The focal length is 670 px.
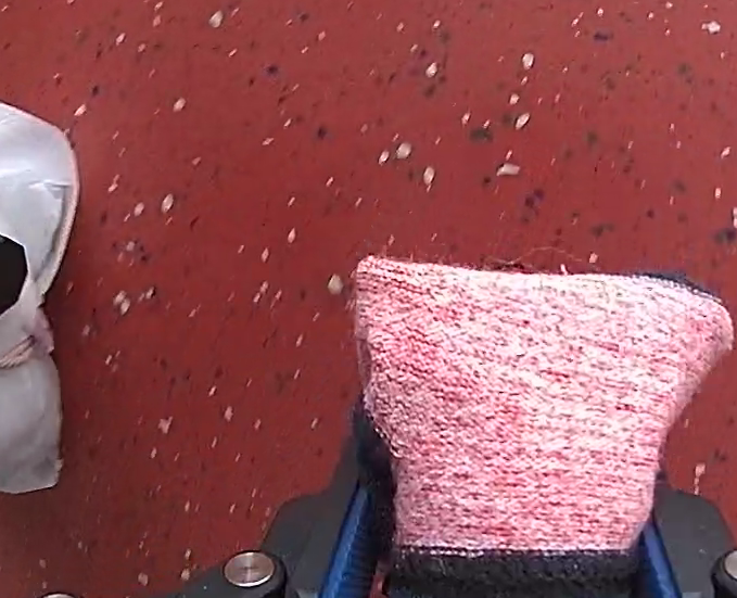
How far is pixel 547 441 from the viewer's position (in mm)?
83

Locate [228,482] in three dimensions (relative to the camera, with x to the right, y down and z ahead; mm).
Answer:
(-43, 54, 192)

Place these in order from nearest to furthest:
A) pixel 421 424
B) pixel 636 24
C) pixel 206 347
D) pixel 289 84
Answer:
pixel 421 424 < pixel 636 24 < pixel 289 84 < pixel 206 347

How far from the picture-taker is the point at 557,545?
80 millimetres

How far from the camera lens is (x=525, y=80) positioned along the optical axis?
14.8 centimetres

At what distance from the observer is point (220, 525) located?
197 millimetres

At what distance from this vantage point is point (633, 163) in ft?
0.474

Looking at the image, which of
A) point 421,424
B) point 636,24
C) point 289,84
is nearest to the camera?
point 421,424

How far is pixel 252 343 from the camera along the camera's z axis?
181mm

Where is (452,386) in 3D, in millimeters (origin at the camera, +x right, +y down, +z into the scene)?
(11, 11, 86)

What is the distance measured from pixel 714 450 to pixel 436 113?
0.110 metres

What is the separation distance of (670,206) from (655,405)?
0.248 feet

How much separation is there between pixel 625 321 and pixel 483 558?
0.037 meters

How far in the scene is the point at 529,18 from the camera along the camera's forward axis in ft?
0.476

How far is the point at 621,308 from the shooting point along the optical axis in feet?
0.285

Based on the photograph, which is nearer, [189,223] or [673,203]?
[673,203]

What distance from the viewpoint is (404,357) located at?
88 mm

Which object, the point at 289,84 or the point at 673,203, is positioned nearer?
the point at 673,203

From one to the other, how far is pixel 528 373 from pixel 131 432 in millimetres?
154

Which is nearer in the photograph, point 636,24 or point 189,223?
point 636,24

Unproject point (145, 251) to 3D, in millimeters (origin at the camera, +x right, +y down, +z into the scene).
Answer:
(-65, -13, 187)

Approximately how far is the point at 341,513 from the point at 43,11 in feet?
0.609

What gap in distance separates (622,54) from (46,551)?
0.845 feet
